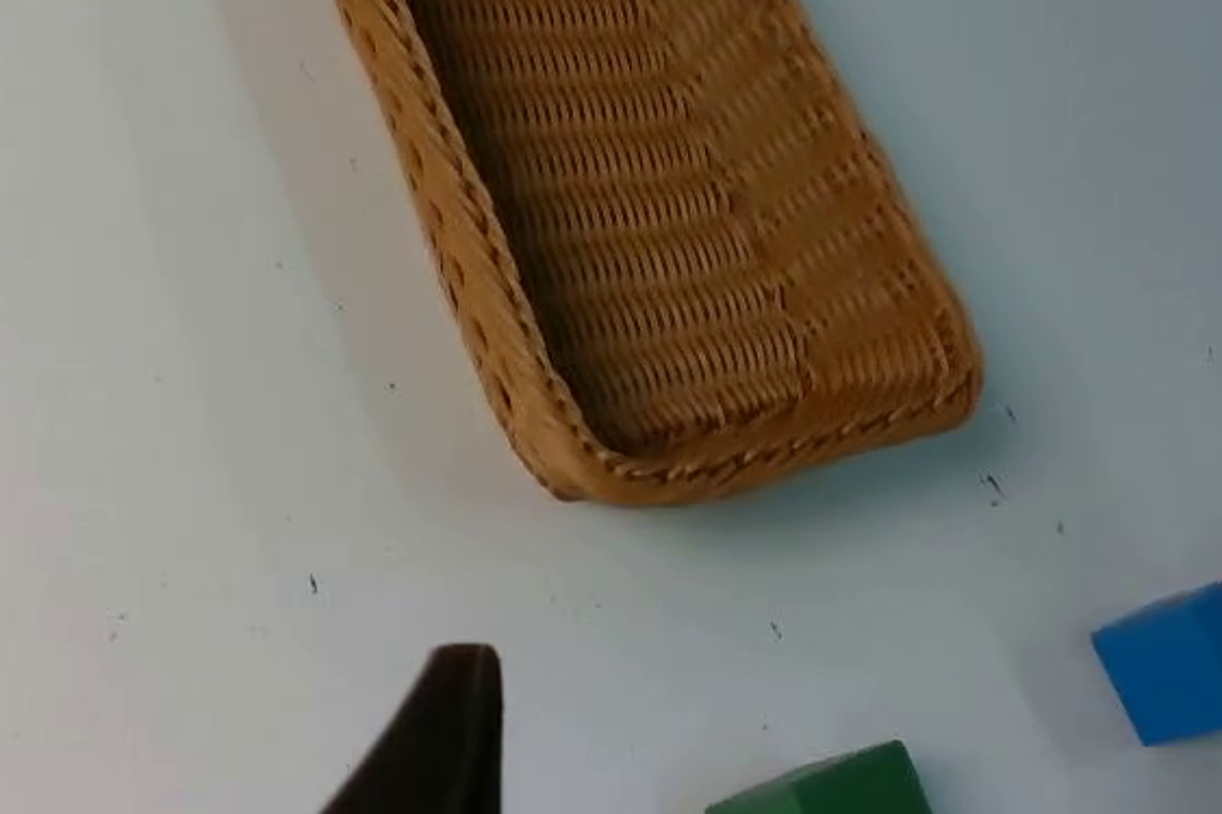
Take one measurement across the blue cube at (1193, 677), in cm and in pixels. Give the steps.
Real size ≈ 5.4 cm
Edges: (1168, 598), (1211, 732)
Size in the image = √((1211 − 1168)² + (732 − 598)²) = 141 px
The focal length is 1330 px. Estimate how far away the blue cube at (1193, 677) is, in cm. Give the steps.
Depth = focal length × real size ÷ size in the image = 1330 × 5.4 ÷ 141 = 50.9 cm
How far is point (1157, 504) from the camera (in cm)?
62.4
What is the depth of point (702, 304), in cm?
53.6
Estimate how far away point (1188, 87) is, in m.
0.818
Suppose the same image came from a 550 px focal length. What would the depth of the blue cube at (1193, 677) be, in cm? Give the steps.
Depth = focal length × real size ÷ size in the image = 550 × 5.4 ÷ 141 = 21.1 cm
